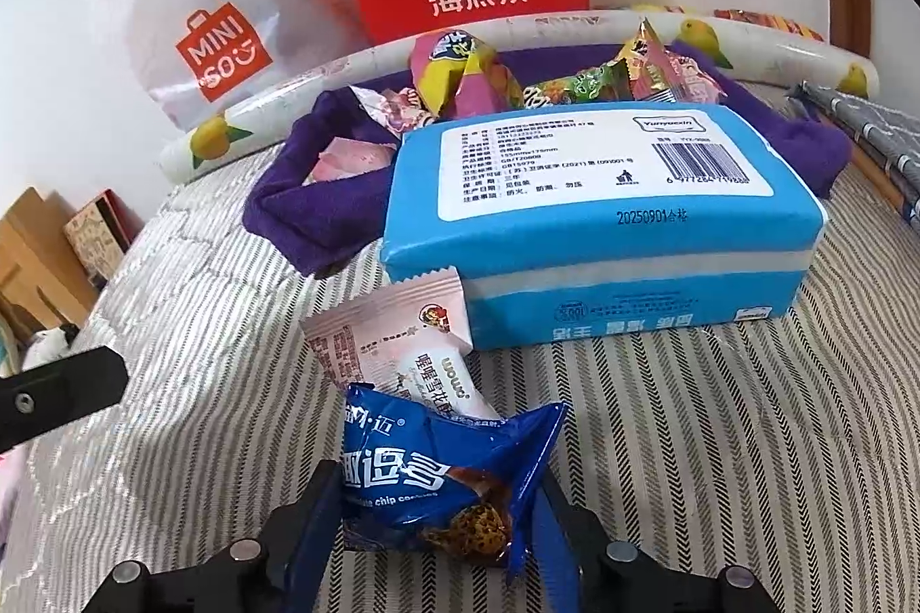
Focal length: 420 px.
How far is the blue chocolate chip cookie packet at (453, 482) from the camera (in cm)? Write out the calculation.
Actual span: about 5.1 cm
Opposite edges: (344, 472), (535, 490)
Span in the image = sqrt((535 - 344)^2 + (490 - 472)^2) = 192 px
Depth = focal length * actual span / span in the image = 420 * 5.1 / 192 = 11.2 cm
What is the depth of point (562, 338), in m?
0.149
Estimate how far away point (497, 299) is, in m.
0.135
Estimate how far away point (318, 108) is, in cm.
29.5
